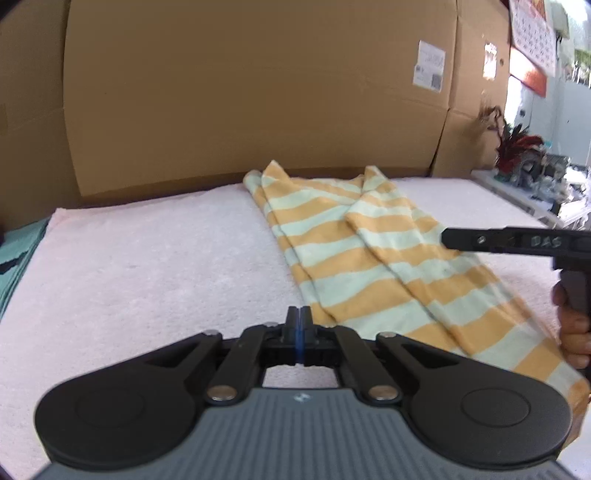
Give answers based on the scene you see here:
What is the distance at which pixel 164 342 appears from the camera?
162mm

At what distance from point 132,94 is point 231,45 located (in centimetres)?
14.5

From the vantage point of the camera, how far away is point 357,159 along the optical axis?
46.2 centimetres

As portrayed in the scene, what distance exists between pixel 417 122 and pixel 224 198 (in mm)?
375

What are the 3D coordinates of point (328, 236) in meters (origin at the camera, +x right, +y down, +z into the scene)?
(0.023, -0.009, 0.266)

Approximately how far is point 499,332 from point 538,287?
0.421ft

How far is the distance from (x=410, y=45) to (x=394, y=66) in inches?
2.27

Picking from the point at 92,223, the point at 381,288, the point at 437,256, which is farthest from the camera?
the point at 92,223

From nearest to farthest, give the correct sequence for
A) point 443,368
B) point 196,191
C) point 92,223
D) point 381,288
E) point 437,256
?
point 443,368
point 381,288
point 437,256
point 92,223
point 196,191

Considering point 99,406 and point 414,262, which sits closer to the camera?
point 99,406

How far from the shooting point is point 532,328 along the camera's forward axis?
0.536ft

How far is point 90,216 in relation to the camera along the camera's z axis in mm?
298

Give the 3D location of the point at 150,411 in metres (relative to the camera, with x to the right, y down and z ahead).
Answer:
(-0.033, 0.036, 0.045)

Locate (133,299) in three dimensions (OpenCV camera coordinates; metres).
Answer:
(-0.140, 0.043, 0.191)

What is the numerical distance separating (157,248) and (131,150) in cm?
17.4

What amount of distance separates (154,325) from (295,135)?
0.332 m

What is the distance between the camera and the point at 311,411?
0.052 meters

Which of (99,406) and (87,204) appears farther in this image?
(87,204)

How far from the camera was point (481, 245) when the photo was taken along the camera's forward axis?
18.0 centimetres

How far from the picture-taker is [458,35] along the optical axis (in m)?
0.364

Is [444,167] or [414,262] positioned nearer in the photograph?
[414,262]

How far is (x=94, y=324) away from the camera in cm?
16.1

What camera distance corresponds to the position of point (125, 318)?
17.3 centimetres
